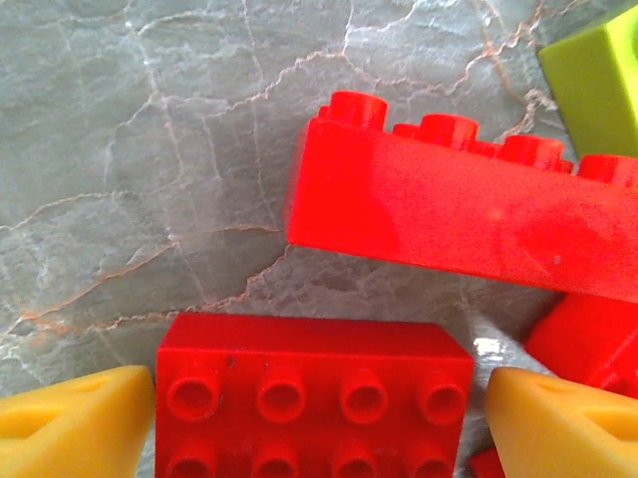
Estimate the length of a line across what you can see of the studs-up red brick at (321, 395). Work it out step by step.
Real size: about 6.1 cm
Opposite edges: (157, 395), (469, 395)
Size in pixels = 469 - 157 = 312 px
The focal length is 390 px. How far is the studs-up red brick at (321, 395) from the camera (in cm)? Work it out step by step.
Distance = focal length * real size / size in pixels = 390 * 6.1 / 312 = 7.6 cm
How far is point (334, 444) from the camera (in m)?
0.080
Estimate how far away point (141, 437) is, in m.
0.089
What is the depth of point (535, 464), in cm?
7.5
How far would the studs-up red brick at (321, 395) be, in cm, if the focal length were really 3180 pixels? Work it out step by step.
Distance = focal length * real size / size in pixels = 3180 * 6.1 / 312 = 62.2 cm
